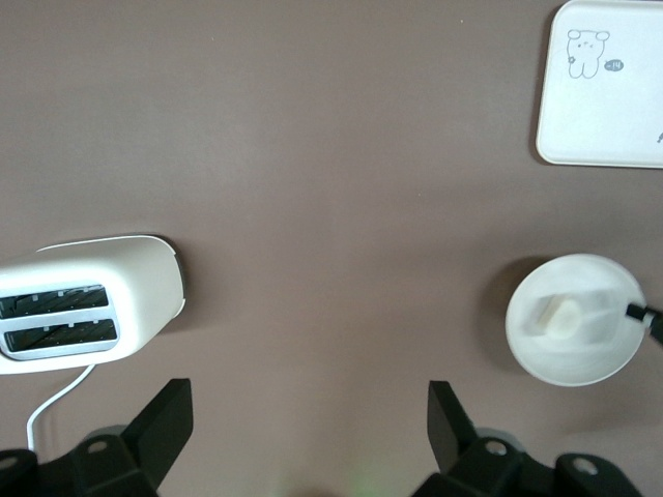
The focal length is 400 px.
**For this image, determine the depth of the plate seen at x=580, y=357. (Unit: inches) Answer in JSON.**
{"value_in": 26}

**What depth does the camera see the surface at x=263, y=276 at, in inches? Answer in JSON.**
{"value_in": 24}

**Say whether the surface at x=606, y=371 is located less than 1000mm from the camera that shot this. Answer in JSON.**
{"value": true}

